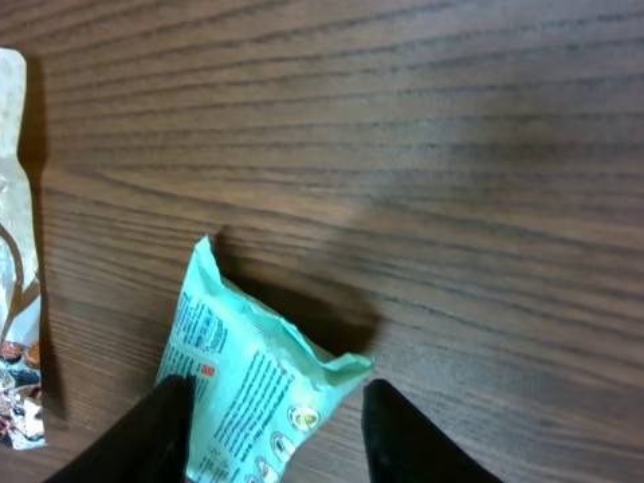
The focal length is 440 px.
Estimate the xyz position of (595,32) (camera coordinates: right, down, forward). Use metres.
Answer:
(0.073, -0.056, 0.122)

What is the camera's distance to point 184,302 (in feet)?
0.557

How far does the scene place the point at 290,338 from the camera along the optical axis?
0.513 ft

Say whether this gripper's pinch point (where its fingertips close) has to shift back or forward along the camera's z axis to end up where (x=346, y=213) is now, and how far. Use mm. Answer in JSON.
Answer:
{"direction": "forward", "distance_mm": 65}

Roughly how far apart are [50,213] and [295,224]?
0.440 feet

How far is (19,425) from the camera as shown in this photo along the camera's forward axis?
237 millimetres

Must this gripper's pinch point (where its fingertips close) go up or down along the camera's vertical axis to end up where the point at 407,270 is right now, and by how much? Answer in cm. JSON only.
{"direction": "up", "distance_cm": 2.4}

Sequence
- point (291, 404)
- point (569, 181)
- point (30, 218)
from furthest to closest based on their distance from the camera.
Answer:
point (30, 218), point (291, 404), point (569, 181)

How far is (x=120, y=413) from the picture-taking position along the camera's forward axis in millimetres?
236

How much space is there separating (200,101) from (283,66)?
0.121 ft

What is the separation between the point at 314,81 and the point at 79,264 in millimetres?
152

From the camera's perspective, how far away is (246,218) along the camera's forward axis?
0.173m

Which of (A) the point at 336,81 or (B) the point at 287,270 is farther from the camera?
(B) the point at 287,270

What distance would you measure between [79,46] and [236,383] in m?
0.155

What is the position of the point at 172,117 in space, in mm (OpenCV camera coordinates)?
(-60, -50, 170)

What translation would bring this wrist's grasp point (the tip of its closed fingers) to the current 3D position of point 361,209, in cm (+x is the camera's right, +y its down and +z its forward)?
(2.3, -4.6, 6.3)

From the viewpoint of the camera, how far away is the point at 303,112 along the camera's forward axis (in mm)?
153

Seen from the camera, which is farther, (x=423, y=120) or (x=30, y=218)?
(x=30, y=218)

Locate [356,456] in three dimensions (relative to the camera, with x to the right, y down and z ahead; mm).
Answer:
(14, 93, 191)

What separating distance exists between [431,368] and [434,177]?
7.1 centimetres

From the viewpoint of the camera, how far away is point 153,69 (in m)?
0.166

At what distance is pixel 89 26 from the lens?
0.170 metres

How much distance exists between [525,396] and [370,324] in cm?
5.8

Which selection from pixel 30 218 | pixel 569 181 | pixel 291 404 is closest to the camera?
pixel 569 181

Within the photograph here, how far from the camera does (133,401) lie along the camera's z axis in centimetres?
22.9

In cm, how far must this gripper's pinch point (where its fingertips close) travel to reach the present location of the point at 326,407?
6.7
